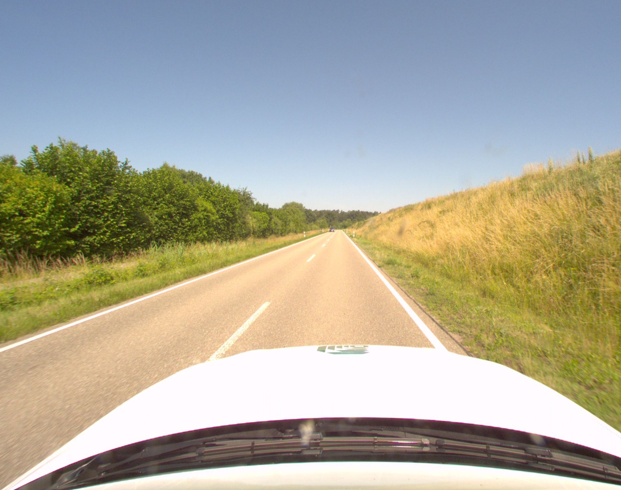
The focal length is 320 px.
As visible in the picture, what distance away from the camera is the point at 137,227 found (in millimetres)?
21170

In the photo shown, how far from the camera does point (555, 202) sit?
33.1ft

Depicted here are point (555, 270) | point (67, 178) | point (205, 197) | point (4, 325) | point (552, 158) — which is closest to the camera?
point (4, 325)

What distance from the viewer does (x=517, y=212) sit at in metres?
11.0

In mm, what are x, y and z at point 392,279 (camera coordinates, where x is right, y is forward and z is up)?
(2466, 9185, -984)

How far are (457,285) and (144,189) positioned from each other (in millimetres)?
18566

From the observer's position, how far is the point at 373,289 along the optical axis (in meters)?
7.61

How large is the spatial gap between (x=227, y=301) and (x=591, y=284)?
7148 mm

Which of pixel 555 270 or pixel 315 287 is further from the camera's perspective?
pixel 315 287

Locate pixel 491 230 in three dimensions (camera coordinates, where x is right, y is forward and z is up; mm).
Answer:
(6291, 10352, 497)

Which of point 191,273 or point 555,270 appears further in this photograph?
point 191,273

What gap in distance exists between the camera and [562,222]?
730 cm

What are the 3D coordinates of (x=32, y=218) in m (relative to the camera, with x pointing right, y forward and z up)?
(-11.23, 13.94, 1.12)

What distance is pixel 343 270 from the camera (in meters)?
11.4

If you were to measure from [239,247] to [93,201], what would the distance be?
857 centimetres

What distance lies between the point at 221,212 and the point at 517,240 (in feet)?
96.0

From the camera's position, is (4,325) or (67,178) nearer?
(4,325)

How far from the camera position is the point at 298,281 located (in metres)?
9.26

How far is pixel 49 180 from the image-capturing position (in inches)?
584

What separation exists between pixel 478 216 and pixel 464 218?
1.65m

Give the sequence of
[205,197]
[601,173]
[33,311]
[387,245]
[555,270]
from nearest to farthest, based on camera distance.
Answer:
[555,270] → [33,311] → [601,173] → [387,245] → [205,197]

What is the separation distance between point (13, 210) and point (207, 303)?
11375 mm

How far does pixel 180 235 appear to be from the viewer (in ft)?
85.0
